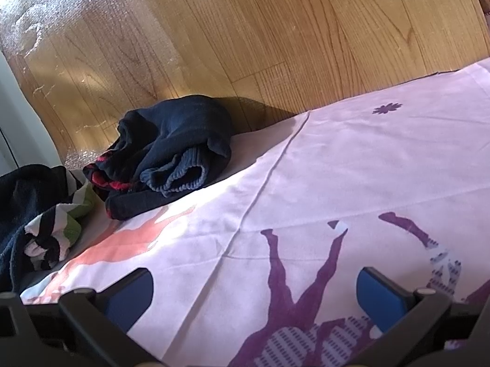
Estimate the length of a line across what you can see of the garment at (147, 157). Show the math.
Physical size ~ 16.5 cm
Edges: (92, 183), (230, 119)
Size in pixels = sqrt((230 - 92)**2 + (183 - 119)**2) = 152 px
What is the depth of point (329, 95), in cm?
39.7
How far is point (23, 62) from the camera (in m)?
0.442
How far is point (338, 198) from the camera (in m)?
0.213
